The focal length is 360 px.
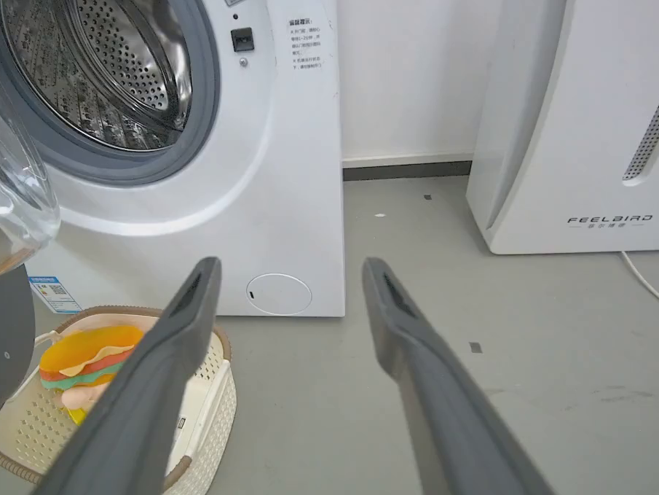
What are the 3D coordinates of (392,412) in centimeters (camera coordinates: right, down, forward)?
(9.1, 24.4, 54.3)

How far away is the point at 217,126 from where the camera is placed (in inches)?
16.90

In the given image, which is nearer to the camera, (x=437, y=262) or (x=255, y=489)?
(x=255, y=489)

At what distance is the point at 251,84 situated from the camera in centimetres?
39.5

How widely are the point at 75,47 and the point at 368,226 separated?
2.414ft

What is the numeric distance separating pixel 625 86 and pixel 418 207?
45.8cm

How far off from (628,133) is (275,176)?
1.727 ft

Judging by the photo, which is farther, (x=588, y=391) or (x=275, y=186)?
(x=588, y=391)

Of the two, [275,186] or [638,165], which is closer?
[275,186]

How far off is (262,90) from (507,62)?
0.452m

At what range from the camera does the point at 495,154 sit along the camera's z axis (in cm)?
70.7

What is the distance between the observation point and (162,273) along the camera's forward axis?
0.576 metres

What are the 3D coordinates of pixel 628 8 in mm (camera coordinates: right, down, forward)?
(362, -290, 459)

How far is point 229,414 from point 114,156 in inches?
15.92

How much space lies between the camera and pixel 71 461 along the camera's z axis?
0.166 ft

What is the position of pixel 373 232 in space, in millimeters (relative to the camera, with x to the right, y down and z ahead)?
(101, -35, 861)

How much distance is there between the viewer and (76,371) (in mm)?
438

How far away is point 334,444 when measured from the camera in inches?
20.11

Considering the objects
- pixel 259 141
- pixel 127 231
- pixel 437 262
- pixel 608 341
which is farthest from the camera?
pixel 437 262

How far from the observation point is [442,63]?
0.825 meters

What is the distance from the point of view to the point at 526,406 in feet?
1.793

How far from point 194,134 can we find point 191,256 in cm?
20.1

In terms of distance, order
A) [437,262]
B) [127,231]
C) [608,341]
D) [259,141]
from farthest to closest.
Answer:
[437,262]
[608,341]
[127,231]
[259,141]
